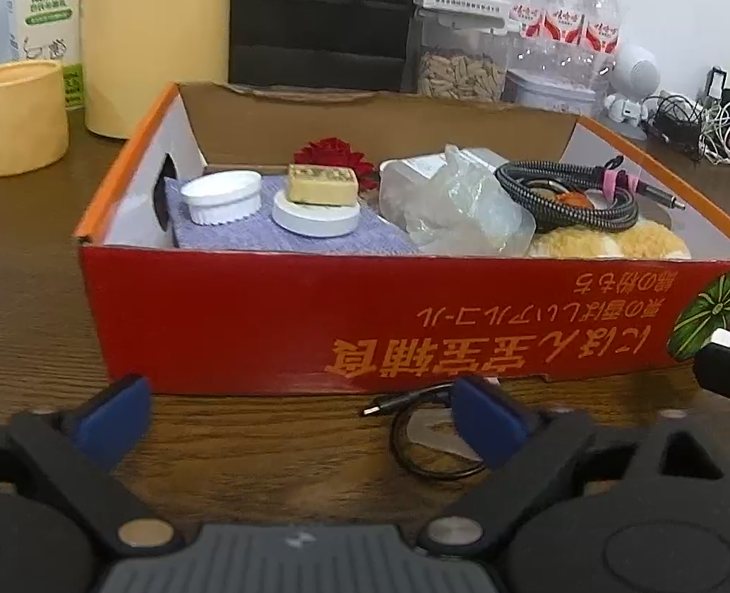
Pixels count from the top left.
Pixel 585,379 is how far from the camera?
Answer:
24.1 cm
how far apart the seed jar at 461,54 and pixel 585,379
Answer:
42.4 cm
how much behind pixel 264,205 is the seed jar at 461,54
Answer:
27.3 cm
Between the yellow mug at 13,117 and pixel 409,483, how far is it?
Answer:
36.9 cm
Quick one: depth of the red cardboard box at 419,322?
Answer:
19.2 cm
I want the one farther from the camera, pixel 409,483 or the yellow mug at 13,117.
Answer:
The yellow mug at 13,117
